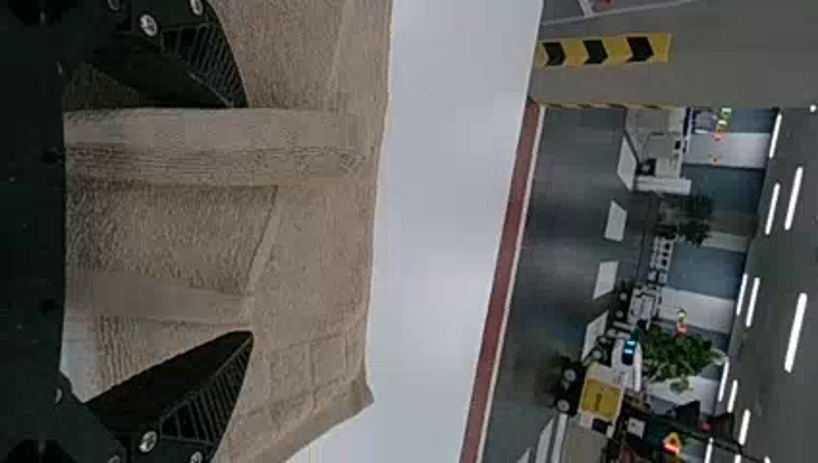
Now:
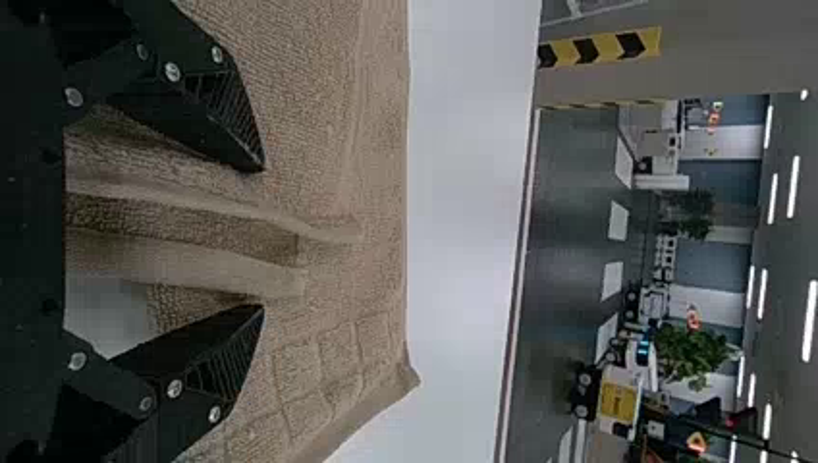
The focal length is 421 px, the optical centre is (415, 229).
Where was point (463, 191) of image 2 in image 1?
[444, 207]
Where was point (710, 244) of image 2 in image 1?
[706, 249]
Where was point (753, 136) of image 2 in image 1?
[759, 144]
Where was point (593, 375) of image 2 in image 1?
[578, 371]
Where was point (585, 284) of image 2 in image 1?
[578, 281]
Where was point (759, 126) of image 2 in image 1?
[766, 135]
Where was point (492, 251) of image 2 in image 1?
[471, 262]
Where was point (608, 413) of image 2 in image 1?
[589, 409]
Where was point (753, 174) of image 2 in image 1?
[756, 183]
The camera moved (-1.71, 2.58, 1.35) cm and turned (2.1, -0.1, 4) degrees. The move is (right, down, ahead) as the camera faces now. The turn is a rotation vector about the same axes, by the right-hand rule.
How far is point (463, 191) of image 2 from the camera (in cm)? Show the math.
Match in image 1: (444, 207)
Lens distortion: small
Corrected for the turn = (444, 207) rotated by (-2.1, 0.1, -4) degrees = (444, 220)
Parallax in y = 220 - 191 = 29 px
Pixels from centre = 220 - 229 = -9 px
Depth = (focal length * move down - pixels from centre * move ahead) / parallax = (421 * 2.58 - (-9) * 1.35) / 29 = (1086.18 - (-12.15)) / 29 = 1098.33 / 29 = 37.9 cm
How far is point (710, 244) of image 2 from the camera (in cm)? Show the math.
Match in image 1: (706, 249)
Lens distortion: small
Corrected for the turn = (706, 249) rotated by (-2.1, 0.1, -4) degrees = (709, 244)
Parallax in x = 709 - 710 = -1 px, too small to triangulate
Depth by eye ≈ 1227.2 cm
